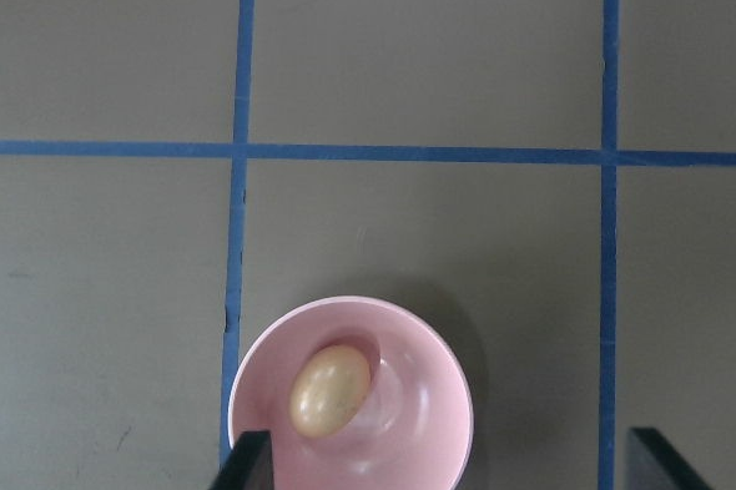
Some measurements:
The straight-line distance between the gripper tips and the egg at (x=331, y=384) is 19.3 cm.
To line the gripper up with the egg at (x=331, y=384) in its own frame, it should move 5.4 cm to the left and 5.0 cm down.
